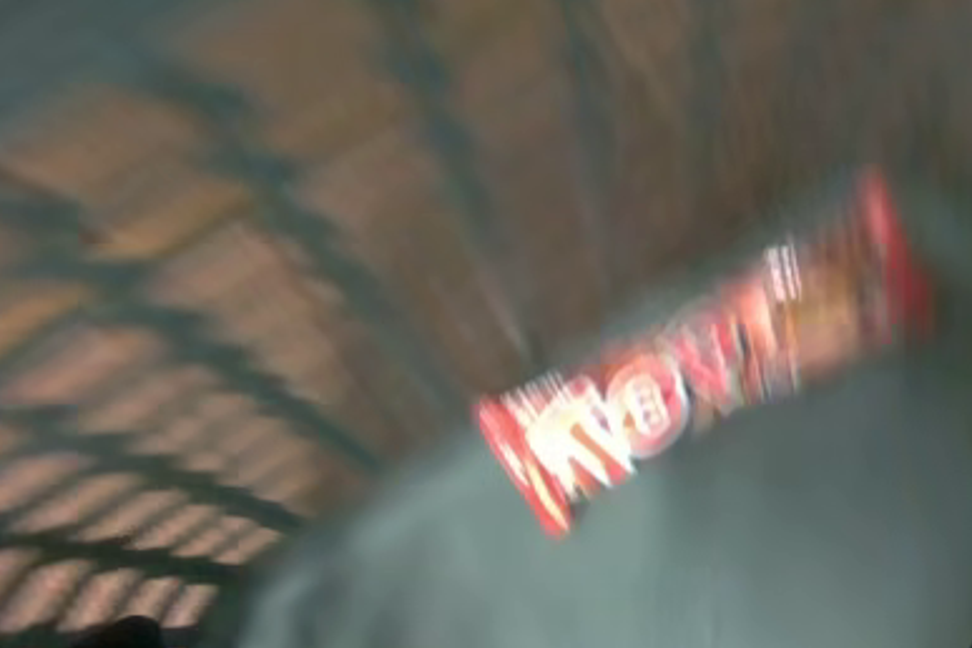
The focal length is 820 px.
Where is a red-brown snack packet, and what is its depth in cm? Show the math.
Pixel: (825, 300)
Opposite edges: (511, 477), (907, 244)
Size in pixels = sqrt((907 - 511)^2 + (477 - 244)^2) = 459 px
Real size ≈ 18.0 cm
Depth = focal length * real size / size in pixels = 820 * 18.0 / 459 = 32.2 cm
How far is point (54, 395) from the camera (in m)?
0.171
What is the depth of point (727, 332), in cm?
31.1
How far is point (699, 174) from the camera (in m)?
0.260
